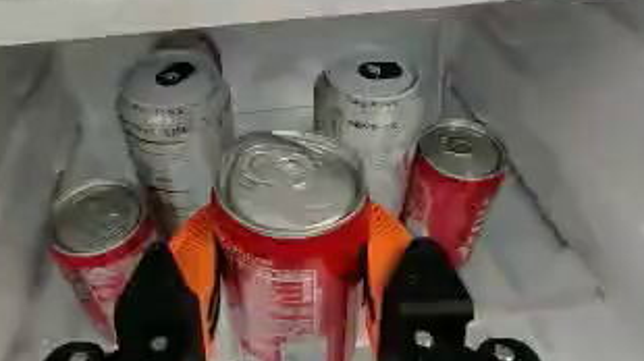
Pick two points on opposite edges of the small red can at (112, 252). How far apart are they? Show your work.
Physical size ≈ 5.1 cm
Opposite edges: (69, 279), (152, 228)
Size in the image = sqrt((152 - 69)^2 + (279 - 228)^2) = 97 px
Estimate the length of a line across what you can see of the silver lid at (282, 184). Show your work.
Physical size ≈ 4.8 cm
Opposite edges: (219, 184), (362, 184)
Size in the image = 362 - 219 = 143 px
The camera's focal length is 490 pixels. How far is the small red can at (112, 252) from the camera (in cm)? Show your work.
Distance from the camera = focal length * physical size / size in the image = 490 * 5.1 / 97 = 25.8 cm
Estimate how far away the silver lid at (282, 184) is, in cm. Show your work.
Distance from the camera = focal length * physical size / size in the image = 490 * 4.8 / 143 = 16.4 cm
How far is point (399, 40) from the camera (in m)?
0.505
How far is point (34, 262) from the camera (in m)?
0.353
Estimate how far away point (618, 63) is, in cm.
30.2
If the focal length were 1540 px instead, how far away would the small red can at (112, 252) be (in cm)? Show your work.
Distance from the camera = focal length * physical size / size in the image = 1540 * 5.1 / 97 = 81.0 cm
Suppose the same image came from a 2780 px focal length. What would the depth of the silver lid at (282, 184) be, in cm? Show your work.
Distance from the camera = focal length * physical size / size in the image = 2780 * 4.8 / 143 = 93.3 cm
